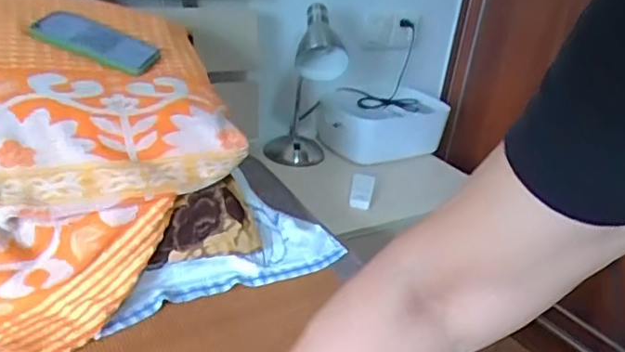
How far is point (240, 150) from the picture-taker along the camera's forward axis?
2.474 feet

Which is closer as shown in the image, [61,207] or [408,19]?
[61,207]

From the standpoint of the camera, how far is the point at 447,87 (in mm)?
1633

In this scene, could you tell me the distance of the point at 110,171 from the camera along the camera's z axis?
67.6 centimetres

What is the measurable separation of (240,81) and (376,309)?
0.819 m

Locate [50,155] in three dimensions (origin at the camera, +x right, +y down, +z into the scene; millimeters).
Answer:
(-297, -23, 651)

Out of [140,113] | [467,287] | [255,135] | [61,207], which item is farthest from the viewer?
[255,135]

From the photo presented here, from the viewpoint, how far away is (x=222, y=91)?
3.467ft

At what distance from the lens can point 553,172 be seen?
31.0cm

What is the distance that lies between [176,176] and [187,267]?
12.9 centimetres

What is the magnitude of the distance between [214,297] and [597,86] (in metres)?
0.574

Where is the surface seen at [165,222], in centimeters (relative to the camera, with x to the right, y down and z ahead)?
(-18.7, 5.9, 72.8)

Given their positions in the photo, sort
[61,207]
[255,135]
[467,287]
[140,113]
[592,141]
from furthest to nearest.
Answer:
[255,135]
[140,113]
[61,207]
[467,287]
[592,141]

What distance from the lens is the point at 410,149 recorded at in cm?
132.9

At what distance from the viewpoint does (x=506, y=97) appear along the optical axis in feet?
4.877

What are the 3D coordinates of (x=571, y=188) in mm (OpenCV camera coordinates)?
(140, 7, 309)

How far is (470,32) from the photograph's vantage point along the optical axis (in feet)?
5.025

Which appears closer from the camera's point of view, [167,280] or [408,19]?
[167,280]

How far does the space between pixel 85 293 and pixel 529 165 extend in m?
0.559

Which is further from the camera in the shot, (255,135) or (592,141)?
(255,135)

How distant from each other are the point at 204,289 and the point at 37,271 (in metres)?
0.209

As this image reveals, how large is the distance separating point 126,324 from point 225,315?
0.120 meters

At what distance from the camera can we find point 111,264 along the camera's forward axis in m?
0.695
